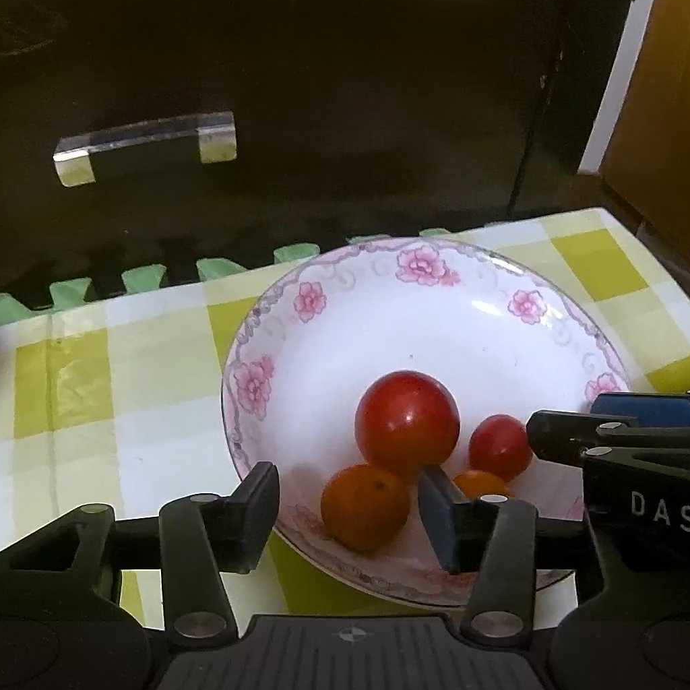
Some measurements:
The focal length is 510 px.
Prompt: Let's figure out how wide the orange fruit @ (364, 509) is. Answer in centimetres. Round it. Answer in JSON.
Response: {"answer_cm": 3}

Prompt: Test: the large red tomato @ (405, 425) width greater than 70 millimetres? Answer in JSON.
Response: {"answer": false}

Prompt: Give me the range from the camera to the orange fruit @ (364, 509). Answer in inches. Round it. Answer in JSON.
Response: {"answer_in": 7}

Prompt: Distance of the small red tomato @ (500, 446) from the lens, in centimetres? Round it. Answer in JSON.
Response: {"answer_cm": 20}

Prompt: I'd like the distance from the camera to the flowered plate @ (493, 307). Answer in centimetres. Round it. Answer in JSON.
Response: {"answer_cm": 26}

